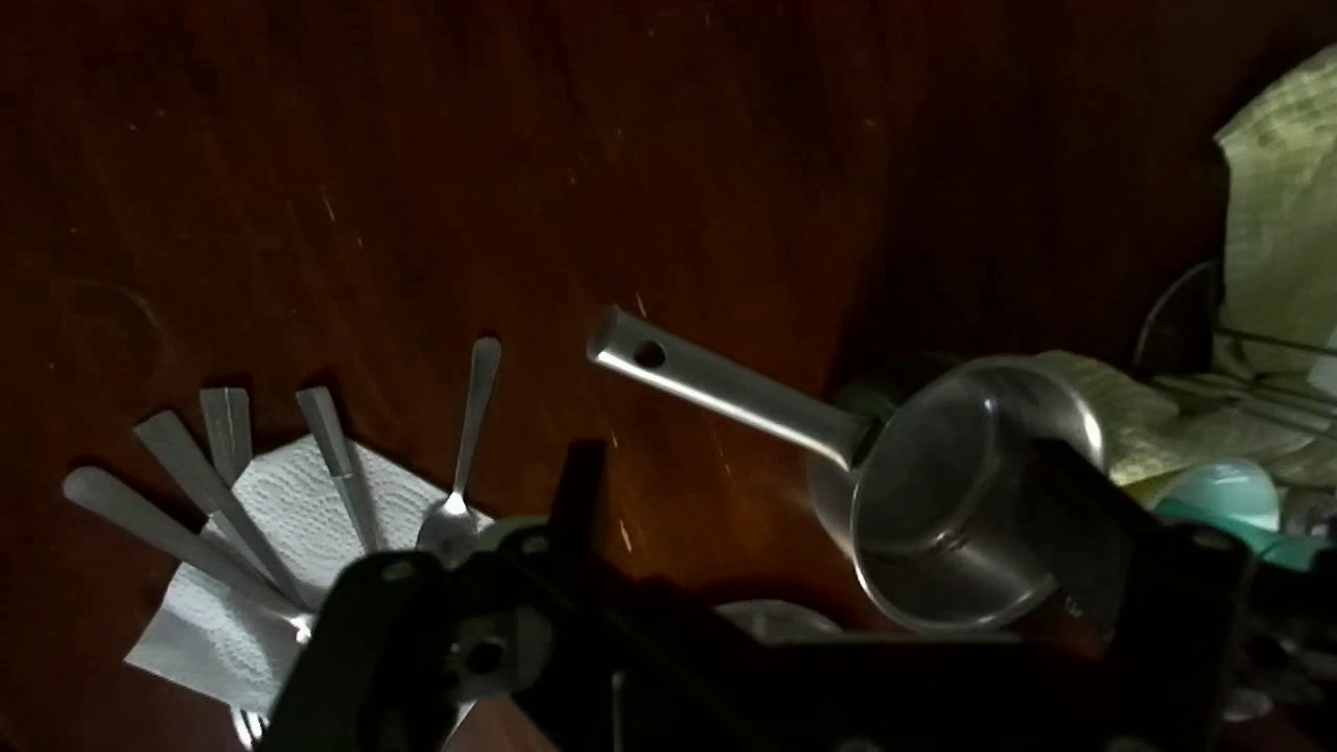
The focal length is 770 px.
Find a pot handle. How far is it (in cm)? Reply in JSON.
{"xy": [633, 348], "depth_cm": 29.1}
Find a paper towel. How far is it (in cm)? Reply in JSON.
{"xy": [215, 645], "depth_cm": 37.3}
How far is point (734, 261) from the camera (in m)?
0.41
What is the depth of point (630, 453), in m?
0.42
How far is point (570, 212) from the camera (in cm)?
38.3
